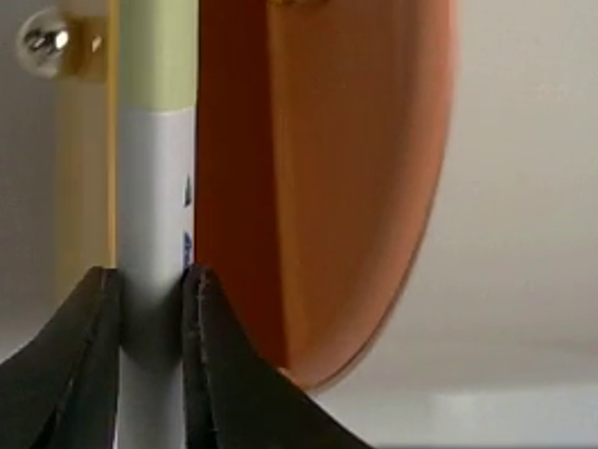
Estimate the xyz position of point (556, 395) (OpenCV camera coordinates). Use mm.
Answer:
(139, 93, 505)

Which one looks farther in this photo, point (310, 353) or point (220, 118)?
point (220, 118)

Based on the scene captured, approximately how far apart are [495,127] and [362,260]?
0.04m

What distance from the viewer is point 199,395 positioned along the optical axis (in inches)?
3.72

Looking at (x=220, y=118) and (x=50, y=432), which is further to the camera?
(x=220, y=118)

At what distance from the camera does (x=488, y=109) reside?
20.4 centimetres

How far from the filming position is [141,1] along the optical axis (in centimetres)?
12.8

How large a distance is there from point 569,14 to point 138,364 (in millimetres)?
133

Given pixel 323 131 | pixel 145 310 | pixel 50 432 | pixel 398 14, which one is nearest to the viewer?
pixel 50 432

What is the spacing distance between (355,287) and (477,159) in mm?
44

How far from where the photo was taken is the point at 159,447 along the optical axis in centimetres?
14.2

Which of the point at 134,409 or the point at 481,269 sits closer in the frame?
the point at 134,409

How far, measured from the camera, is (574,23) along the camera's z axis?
212 mm

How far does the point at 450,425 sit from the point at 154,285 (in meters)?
0.36

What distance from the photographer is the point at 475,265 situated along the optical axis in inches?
8.63

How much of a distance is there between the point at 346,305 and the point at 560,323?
0.06 m

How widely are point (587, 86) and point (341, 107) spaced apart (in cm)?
5.8

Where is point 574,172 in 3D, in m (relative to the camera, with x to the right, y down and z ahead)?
(0.065, -0.013, 0.219)

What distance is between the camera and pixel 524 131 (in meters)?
0.21

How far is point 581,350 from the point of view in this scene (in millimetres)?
271

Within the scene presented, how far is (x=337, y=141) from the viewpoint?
0.23 m

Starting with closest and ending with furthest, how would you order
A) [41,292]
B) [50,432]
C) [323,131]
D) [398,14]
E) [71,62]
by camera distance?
[50,432] → [398,14] → [323,131] → [71,62] → [41,292]

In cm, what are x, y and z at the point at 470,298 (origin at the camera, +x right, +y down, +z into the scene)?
(4.2, 1.8, 22.6)
